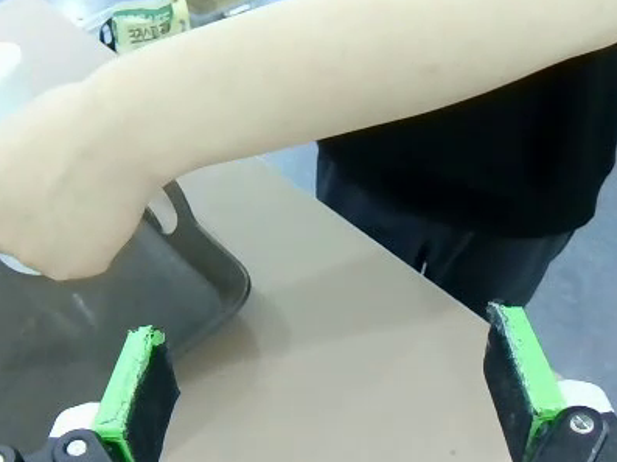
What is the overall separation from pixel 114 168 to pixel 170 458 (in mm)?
200

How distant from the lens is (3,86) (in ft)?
1.015

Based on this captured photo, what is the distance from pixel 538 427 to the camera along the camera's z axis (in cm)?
10.5

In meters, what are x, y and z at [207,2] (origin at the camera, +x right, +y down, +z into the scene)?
(-0.394, -0.876, 2.033)

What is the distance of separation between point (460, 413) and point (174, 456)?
187 mm

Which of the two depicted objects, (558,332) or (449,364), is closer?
(449,364)

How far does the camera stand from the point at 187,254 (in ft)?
1.410

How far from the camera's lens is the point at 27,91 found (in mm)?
338

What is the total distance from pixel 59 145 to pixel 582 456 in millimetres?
217

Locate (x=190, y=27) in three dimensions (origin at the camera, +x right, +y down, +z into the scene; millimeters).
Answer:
(-439, -747, 1961)

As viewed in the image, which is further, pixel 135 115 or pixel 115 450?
pixel 135 115

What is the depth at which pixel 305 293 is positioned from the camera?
0.417m

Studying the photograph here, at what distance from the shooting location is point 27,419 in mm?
340

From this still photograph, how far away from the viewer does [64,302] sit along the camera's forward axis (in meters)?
0.403

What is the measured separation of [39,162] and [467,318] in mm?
306

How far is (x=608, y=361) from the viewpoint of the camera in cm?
120.5

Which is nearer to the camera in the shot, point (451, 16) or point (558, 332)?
point (451, 16)

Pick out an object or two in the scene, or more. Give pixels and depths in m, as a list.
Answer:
- forearm (366, 49): 0.224 m
